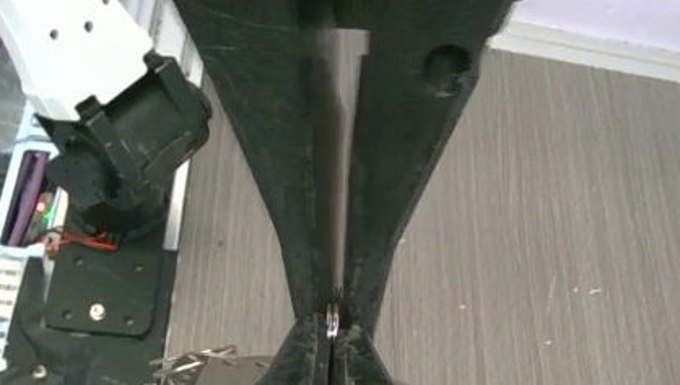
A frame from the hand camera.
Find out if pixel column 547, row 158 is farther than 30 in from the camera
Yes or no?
No.

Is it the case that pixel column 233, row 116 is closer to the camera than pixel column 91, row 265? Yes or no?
Yes.

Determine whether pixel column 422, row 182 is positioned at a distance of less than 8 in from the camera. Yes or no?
Yes.

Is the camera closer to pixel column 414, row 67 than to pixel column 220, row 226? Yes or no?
Yes.

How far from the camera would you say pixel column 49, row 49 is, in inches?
14.2 in.

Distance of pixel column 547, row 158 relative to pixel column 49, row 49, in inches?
16.8 in.

